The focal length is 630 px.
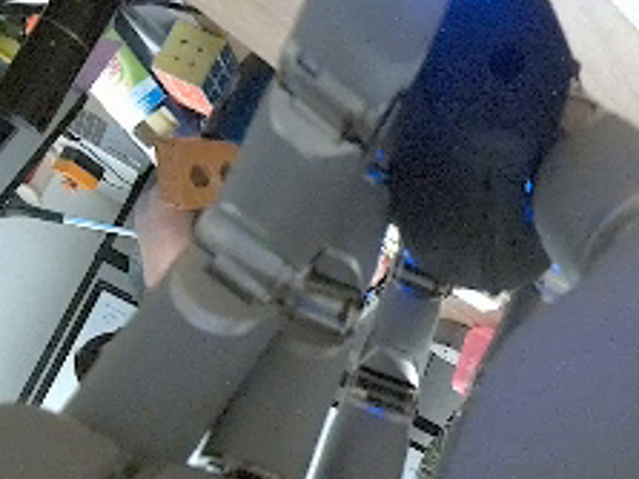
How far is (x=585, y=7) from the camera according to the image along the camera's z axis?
0.917 feet

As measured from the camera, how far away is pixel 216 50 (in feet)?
2.28

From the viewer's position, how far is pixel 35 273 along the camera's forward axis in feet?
6.96

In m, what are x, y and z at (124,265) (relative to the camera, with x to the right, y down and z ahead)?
(-0.499, 0.082, 1.906)

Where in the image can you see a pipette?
[479, 96]

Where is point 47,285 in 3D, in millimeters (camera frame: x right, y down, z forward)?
(-769, 148, 2126)

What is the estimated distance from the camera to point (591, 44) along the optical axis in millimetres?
296

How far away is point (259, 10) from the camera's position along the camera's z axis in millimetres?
434

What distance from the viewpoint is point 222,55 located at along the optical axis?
69.6cm

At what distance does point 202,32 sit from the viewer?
69.8 centimetres

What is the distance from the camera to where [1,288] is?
82.56 inches
